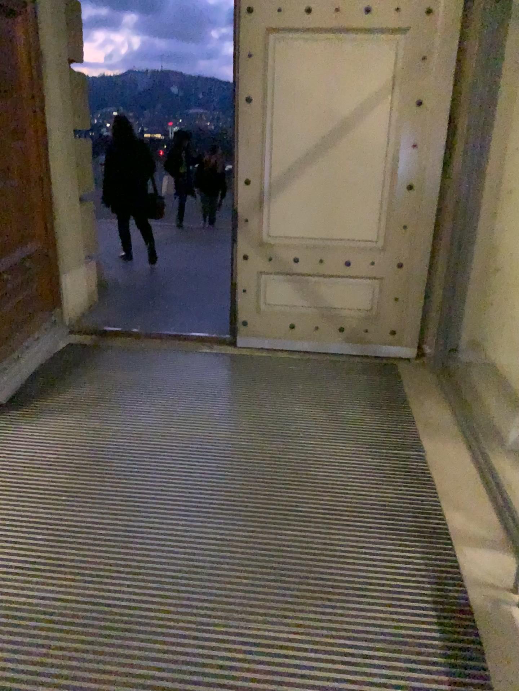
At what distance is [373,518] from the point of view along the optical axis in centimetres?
250

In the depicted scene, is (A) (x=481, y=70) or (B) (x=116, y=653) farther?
(A) (x=481, y=70)

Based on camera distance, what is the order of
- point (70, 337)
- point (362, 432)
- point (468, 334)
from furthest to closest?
point (70, 337) > point (468, 334) > point (362, 432)

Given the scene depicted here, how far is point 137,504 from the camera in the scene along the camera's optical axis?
256 cm

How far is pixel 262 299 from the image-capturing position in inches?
170

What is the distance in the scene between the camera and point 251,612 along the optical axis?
1987 mm

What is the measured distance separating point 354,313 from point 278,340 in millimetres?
606

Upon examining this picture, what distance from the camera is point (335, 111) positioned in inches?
150

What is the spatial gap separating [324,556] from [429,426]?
1343 millimetres

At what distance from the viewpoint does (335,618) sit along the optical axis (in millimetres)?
1973

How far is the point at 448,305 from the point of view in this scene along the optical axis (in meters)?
4.01

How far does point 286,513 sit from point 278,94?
2.74 meters

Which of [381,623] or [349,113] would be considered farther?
[349,113]

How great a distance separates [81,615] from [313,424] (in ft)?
5.59

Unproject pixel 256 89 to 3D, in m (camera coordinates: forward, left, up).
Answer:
(3.86, 0.01, 1.67)

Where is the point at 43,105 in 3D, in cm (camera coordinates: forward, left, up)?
(396, 148, 160)

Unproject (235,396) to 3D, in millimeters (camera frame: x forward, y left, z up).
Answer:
(3633, 147, -372)

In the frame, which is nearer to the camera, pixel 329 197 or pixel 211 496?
pixel 211 496

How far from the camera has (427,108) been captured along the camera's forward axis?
3742mm

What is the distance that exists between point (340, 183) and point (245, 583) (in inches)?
109

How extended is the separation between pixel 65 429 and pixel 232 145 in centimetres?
221

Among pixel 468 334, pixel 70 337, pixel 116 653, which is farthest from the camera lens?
pixel 70 337

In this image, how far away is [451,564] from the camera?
2.24 metres
